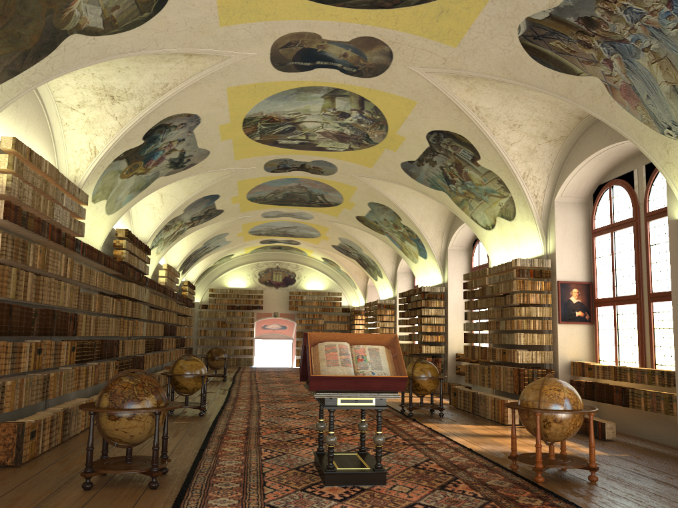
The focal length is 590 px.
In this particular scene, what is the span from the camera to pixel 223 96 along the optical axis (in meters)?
13.2

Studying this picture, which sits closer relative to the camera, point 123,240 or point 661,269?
point 661,269

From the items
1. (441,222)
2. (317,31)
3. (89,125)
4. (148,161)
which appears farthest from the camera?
(441,222)

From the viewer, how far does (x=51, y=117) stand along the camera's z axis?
39.5ft

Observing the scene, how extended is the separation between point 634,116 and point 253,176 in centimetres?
1310

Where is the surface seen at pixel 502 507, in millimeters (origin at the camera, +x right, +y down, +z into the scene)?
(1860, 2886, 6677)

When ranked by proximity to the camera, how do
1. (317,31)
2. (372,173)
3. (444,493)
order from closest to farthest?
(444,493) < (317,31) < (372,173)

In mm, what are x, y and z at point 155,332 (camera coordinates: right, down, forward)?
(-6829, 2932, 21948)

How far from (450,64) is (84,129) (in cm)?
756

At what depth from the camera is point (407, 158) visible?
55.0 ft

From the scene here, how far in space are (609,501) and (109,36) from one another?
31.4ft

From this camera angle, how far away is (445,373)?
21.5m

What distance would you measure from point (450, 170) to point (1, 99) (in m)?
10.9

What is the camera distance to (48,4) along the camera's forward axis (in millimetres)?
7766

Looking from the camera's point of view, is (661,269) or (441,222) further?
(441,222)

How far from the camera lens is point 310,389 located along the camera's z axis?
7.46 m

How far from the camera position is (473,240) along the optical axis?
21.6 metres

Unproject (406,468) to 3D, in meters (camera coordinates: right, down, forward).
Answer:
(0.98, 3.14, 8.57)

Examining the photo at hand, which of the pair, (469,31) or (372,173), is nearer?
(469,31)

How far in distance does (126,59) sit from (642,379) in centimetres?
1121

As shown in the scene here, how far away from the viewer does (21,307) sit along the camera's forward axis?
917cm

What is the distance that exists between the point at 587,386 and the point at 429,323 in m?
8.80

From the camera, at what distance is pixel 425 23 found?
34.0ft
